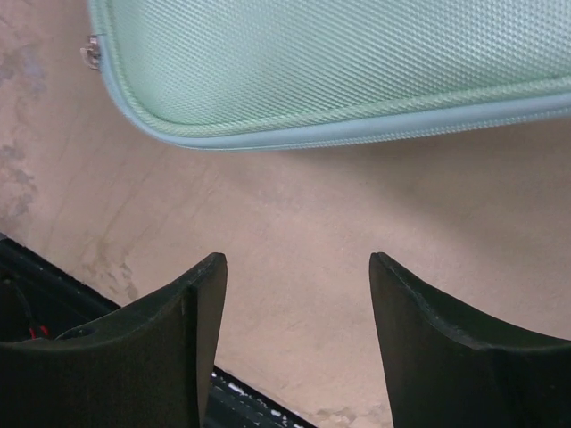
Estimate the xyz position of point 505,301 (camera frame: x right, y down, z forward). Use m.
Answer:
(0.129, 0.052, 0.220)

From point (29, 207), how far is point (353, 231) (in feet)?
0.885

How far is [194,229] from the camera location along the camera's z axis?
0.915 ft

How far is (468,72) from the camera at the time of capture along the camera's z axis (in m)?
0.109

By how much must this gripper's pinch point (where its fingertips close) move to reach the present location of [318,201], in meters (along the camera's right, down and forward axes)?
(0.016, -0.026, 0.093)

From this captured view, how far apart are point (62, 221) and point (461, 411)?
33.3 centimetres

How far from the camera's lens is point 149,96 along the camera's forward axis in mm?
153

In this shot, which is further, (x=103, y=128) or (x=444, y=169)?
(x=103, y=128)

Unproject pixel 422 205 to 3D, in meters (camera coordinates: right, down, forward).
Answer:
(0.080, -0.005, 0.222)

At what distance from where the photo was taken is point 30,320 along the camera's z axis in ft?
1.100

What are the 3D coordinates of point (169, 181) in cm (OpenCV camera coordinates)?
(-8.0, -2.3, 27.5)

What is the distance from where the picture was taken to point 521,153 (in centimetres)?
19.8

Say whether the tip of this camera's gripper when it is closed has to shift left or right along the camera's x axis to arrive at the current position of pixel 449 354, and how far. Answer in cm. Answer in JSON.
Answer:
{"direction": "right", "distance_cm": 2.5}

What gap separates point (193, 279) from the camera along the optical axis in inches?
4.46

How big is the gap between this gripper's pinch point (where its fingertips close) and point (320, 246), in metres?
0.102

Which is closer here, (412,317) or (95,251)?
(412,317)

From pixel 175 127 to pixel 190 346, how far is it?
87mm

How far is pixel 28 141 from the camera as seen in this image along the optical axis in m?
0.309

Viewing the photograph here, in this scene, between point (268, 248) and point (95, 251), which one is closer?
point (268, 248)

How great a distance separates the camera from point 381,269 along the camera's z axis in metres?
0.124

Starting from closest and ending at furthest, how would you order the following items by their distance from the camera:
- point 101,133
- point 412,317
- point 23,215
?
point 412,317 < point 101,133 < point 23,215

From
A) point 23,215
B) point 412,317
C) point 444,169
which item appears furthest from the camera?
point 23,215

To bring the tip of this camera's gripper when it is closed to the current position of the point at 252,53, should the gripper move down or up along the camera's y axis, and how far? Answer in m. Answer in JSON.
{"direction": "up", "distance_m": 0.071}

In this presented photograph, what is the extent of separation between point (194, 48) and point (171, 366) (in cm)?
10.5

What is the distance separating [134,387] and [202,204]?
209 mm

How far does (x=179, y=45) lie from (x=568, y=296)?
0.233m

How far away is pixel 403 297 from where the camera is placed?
0.319 ft
